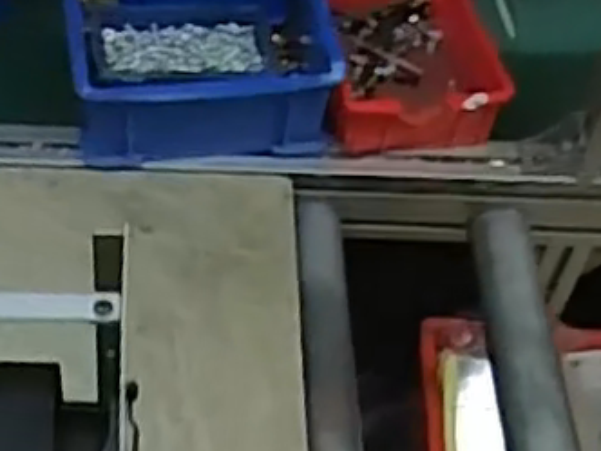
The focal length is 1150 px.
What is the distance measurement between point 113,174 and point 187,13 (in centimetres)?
16.5

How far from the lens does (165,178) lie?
36.26 inches

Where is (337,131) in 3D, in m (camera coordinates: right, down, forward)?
(0.027, -0.075, 0.933)

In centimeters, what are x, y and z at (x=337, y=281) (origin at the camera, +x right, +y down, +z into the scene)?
(2.6, 4.2, 87.5)

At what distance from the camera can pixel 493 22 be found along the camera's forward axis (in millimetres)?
1074

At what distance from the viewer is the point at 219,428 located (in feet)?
2.549

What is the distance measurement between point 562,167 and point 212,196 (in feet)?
0.904

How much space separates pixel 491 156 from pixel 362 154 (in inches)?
4.21

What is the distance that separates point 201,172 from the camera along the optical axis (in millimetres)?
921

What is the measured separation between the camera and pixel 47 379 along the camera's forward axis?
479 mm

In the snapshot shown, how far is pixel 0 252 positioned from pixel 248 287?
197 millimetres

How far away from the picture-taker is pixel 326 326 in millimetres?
839

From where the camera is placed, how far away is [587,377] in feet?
3.600

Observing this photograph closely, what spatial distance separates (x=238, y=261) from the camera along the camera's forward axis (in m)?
0.851

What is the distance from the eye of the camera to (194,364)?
80.3 centimetres

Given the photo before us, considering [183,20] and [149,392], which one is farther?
[183,20]

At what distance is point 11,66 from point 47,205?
0.813 ft

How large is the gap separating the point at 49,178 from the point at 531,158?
0.386 m

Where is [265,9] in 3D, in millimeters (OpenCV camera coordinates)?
(-32, -184, 998)
